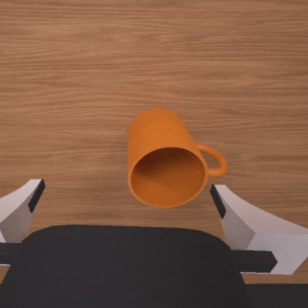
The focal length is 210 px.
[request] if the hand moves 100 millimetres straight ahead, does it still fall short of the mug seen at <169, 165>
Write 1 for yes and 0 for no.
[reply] 1
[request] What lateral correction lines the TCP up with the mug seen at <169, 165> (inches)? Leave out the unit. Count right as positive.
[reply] 2.2
